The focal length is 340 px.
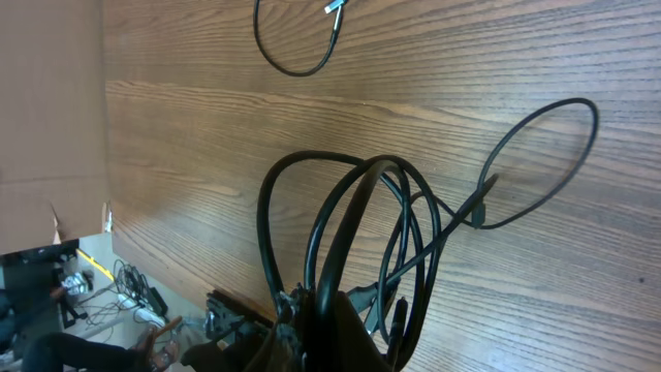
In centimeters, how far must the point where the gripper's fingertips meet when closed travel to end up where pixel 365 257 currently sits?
35.8

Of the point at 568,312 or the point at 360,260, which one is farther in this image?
the point at 360,260

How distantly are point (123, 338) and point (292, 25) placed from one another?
322.1 cm

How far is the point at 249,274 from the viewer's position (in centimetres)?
57.6

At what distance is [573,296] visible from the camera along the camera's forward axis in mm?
320

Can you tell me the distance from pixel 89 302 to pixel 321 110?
3576mm

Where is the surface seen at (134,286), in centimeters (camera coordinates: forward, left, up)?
(263.4, 152.6, -81.1)

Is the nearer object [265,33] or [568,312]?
[568,312]

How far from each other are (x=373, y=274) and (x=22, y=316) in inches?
146.57

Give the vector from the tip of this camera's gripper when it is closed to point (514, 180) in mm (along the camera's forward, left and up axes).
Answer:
(239, -188, 39)

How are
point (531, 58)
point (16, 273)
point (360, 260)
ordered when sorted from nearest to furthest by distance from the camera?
point (531, 58) < point (360, 260) < point (16, 273)

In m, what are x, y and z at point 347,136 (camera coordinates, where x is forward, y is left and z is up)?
(0.434, -0.026, 0.061)

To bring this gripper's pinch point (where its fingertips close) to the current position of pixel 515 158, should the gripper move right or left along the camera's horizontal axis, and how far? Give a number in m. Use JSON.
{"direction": "right", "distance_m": 0.188}

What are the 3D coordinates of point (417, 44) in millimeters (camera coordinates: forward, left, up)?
(369, -100, 154)

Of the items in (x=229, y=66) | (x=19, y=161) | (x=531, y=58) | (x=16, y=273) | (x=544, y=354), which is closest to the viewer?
(x=531, y=58)

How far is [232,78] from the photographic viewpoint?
1.755 feet

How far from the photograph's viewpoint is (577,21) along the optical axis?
29.1 cm

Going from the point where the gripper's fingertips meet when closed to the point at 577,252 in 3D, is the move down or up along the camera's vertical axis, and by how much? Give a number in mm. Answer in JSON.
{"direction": "down", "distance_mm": 30}

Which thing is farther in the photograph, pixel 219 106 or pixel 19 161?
pixel 19 161

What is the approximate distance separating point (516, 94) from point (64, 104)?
0.852 metres

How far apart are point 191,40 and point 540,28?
523mm

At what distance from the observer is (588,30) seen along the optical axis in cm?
28.8

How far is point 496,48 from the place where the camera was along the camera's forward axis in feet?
1.076

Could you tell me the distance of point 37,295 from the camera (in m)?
2.909

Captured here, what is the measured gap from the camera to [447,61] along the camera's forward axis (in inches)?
13.96

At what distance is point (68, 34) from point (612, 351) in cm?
101.4

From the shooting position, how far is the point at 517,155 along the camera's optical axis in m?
0.330
